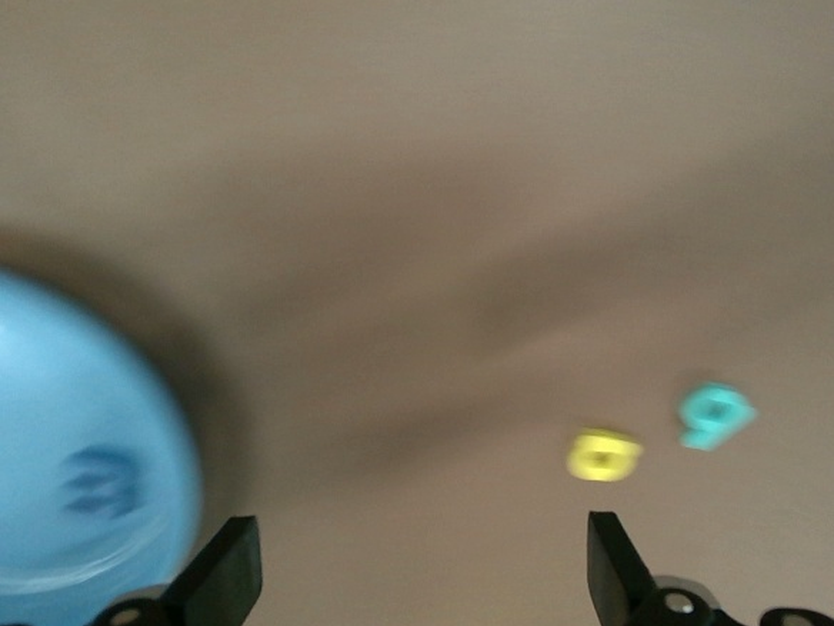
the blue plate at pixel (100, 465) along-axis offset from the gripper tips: 8.6 cm.
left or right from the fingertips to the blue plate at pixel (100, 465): Left.
